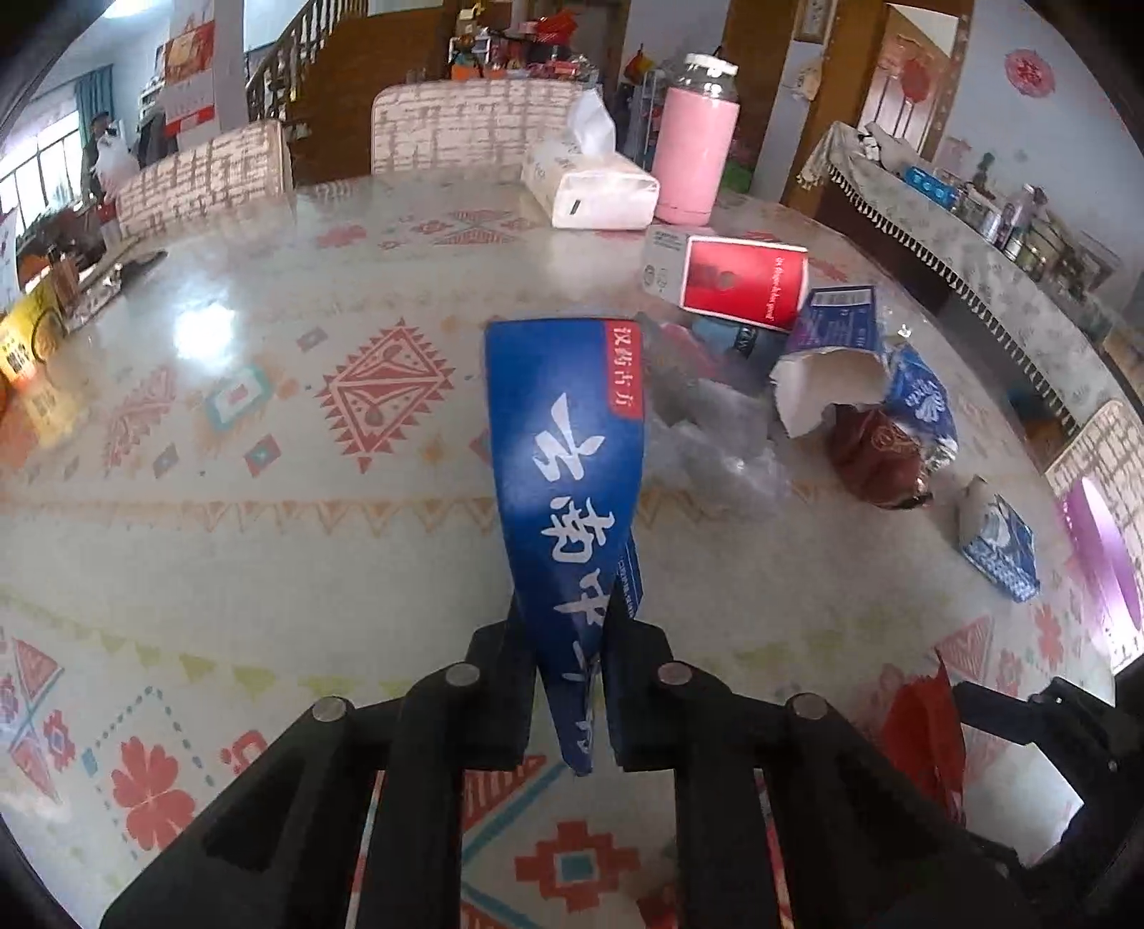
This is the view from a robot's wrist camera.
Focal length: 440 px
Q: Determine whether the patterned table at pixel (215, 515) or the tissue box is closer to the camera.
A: patterned table
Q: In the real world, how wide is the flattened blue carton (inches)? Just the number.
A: 1.1
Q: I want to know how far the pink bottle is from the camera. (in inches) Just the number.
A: 12.0
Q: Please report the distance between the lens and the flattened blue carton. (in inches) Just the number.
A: 3.4
